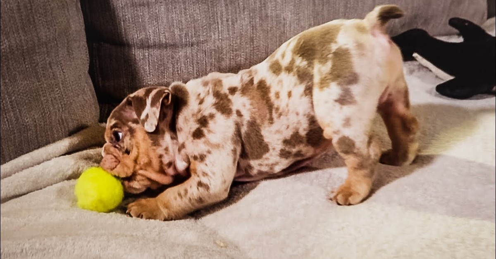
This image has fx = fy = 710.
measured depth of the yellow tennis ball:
946 mm.
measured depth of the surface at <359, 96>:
926 mm.
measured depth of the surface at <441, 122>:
909 mm.
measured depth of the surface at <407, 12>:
903 mm.
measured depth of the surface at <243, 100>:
1002 mm.
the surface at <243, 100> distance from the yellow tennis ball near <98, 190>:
234 mm.
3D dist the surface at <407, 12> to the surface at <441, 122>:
146 mm.
